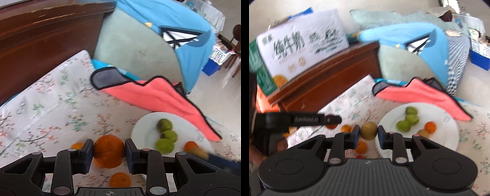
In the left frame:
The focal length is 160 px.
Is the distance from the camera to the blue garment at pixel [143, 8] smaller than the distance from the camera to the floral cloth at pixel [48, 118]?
No.
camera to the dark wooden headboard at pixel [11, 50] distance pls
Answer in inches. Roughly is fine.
Roughly 8 in from the viewpoint.
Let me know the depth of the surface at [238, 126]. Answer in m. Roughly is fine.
Roughly 1.16 m.
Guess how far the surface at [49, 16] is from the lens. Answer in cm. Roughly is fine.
It's 22 cm away.
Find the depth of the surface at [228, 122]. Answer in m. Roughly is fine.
About 1.13 m from the camera.
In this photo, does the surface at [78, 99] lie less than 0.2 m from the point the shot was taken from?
No.
